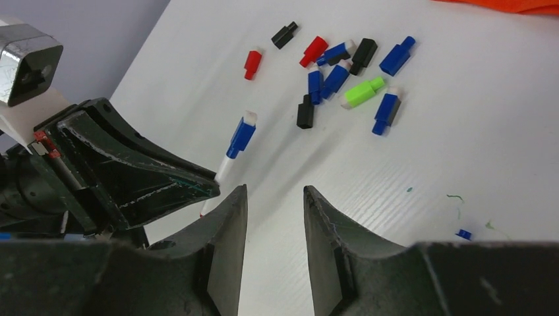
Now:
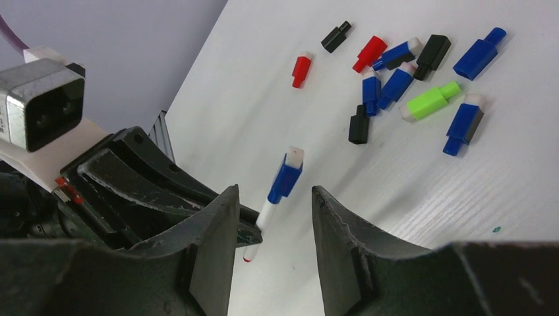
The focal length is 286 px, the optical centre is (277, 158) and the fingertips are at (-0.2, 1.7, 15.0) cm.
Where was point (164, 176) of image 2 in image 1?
[132, 140]
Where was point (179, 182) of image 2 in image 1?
[145, 147]
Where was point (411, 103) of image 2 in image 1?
[347, 93]
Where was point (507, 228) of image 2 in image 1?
[416, 188]
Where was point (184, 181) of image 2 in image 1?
[150, 146]
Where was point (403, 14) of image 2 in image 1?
[341, 20]
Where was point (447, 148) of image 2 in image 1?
[375, 129]
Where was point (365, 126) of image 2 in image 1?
[310, 113]
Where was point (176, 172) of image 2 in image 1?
[141, 139]
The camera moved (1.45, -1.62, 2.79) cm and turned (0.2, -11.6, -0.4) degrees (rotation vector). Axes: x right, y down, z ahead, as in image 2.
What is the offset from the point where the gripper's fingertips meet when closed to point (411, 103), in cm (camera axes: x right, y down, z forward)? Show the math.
Match in image 1: (347, 93)
Lens distortion: small
With the camera's turn undone = (347, 93) rotated by (-0.2, 11.6, 0.4) degrees = (413, 90)
Shift in y = 90 − 103 = -13 px
Pixels from centre = 90 − 158 = -68 px
Depth = (focal length × move down − pixels from centre × move ahead) / shift = (286 × (-1.62) − (-68) × 2.79) / (-13) = (-463.32 − (-189.72)) / (-13) = -273.6 / (-13) = 21.0 cm
Right of the camera = (x − centre x) × depth / focal length = (411 − 277) × 21.0 / 286 = 9.8 cm
Down from the camera = (y − centre y) × depth / focal length = (103 − 158) × 21.0 / 286 = -4.0 cm
Offset = (right, down, depth) − fingertips = (9.8, -4.0, 21.0) − (-0.2, 1.7, 15.0) = (10.0, -5.7, 6.0) cm
Would closing now pinch that exact spot? no
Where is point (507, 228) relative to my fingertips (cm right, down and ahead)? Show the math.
Match in image 1: (416, 188)
Lens distortion: small
With the camera's turn undone = (416, 188) rotated by (-0.2, 11.6, 0.4) degrees = (496, 194)
Shift in y = 194 − 228 = -34 px
Pixels from centre = 194 − 158 = 36 px
Depth = (focal length × move down − pixels from centre × move ahead) / shift = (286 × (-1.62) − 36 × 2.79) / (-34) = (-463.32 − 100.44) / (-34) = -563.76 / (-34) = 16.6 cm
Right of the camera ≈ 13.5 cm
Down from the camera ≈ 4.1 cm
Offset = (right, down, depth) − fingertips = (13.5, 4.1, 16.6) − (-0.2, 1.7, 15.0) = (13.7, 2.4, 1.6) cm
Would closing now pinch that exact spot? no
